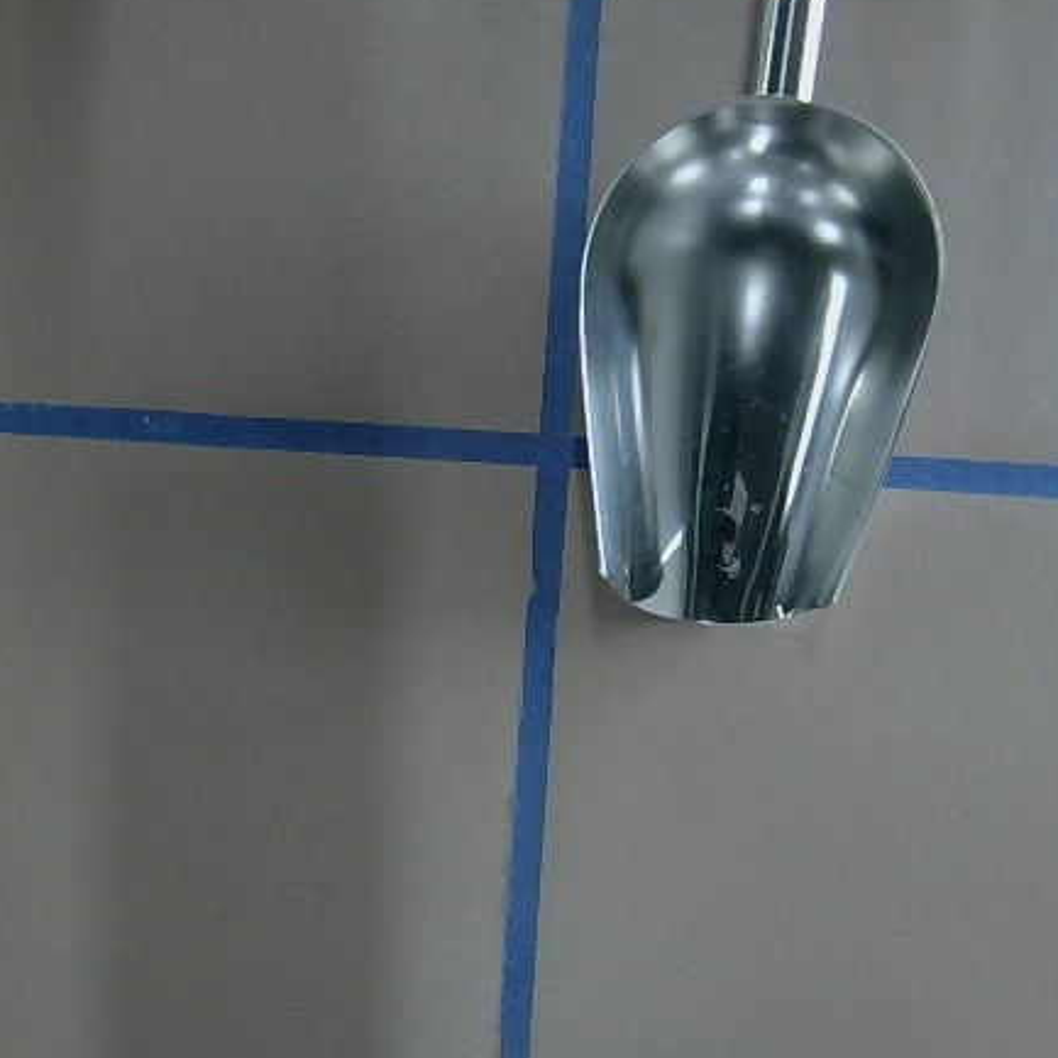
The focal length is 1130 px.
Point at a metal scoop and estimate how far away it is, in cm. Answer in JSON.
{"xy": [758, 399], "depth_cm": 31.8}
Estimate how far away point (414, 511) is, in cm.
34.9
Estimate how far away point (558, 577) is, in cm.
34.9
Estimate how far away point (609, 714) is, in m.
0.35
